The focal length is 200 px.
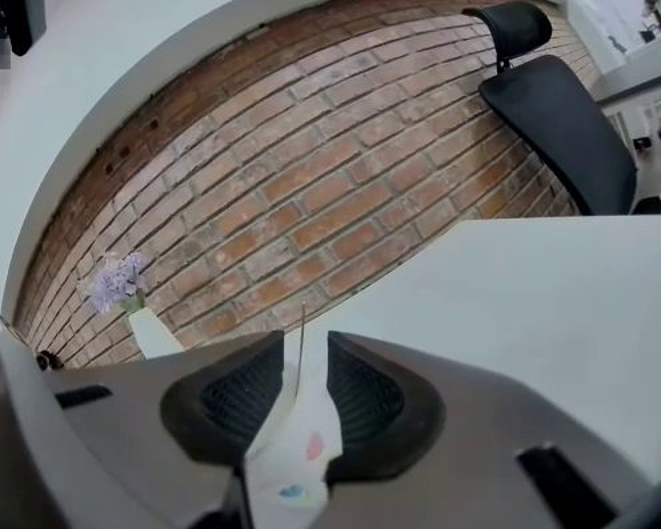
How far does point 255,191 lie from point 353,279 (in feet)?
0.94

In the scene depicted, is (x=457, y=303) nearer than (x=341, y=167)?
Yes

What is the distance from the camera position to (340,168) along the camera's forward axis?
1.315 feet

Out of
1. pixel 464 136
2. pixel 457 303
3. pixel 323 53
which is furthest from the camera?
pixel 464 136

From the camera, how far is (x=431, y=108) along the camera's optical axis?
1.292 feet

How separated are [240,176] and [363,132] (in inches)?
11.51

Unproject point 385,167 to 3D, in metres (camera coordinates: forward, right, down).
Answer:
(0.409, 0.127, -0.210)

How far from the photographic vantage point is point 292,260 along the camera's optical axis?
0.42 m

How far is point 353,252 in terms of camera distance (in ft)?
1.42

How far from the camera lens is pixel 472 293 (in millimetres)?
242

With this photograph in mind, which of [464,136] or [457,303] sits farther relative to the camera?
[464,136]

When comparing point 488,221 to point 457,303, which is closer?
point 457,303

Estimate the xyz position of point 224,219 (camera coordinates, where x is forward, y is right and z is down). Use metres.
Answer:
(0.395, -0.232, -0.096)

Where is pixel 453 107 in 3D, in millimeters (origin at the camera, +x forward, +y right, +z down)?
(398, 340, -392)

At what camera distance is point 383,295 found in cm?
37.5

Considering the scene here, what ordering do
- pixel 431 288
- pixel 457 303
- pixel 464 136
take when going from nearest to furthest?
pixel 457 303
pixel 431 288
pixel 464 136

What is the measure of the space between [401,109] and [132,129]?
0.73 meters

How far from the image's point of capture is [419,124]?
0.40m

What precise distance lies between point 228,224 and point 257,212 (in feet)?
0.24

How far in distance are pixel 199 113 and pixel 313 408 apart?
24.56 inches

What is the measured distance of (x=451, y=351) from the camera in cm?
19.4

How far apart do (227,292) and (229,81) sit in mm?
522

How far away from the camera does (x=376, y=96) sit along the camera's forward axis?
1.238 feet
